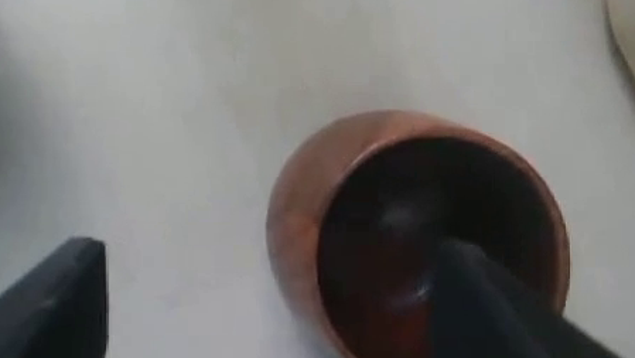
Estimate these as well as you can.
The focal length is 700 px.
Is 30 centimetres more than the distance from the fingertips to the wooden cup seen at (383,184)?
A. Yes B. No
A
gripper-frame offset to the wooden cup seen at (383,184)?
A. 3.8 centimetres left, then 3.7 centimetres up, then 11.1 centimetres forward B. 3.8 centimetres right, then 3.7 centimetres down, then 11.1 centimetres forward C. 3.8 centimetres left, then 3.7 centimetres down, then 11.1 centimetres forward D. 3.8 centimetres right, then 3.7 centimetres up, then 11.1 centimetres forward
B
